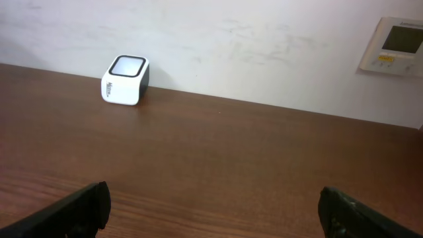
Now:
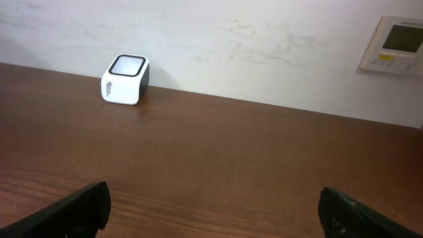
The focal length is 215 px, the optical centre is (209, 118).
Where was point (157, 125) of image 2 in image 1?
[157, 126]
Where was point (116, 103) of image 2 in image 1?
[116, 104]
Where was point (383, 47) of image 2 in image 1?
[383, 48]
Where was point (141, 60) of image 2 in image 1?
[141, 61]
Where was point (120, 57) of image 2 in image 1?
[120, 57]
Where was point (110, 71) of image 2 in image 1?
[110, 72]
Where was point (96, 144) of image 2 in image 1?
[96, 145]
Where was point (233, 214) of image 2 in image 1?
[233, 215]
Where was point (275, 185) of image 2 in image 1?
[274, 186]
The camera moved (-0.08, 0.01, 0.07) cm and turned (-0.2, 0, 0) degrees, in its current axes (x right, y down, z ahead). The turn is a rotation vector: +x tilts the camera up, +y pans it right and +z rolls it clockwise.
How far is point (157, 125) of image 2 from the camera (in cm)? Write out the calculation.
Match in image 1: (157, 126)
Lens distortion: small
With the camera's turn undone = (157, 126) rotated by (0.2, 0, 0) degrees = (157, 125)
Shift in x = 157 - 157 = 0 px, too small to triangulate
Depth by eye ≈ 45.7 cm
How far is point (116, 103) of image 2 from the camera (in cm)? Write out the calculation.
Match in image 1: (116, 104)
Lens distortion: small
With the camera's turn undone = (116, 104) rotated by (0.2, 0, 0) degrees = (116, 103)
Shift in x = 116 - 116 = 0 px, too small to triangulate
Depth by eye ≈ 51.9 cm
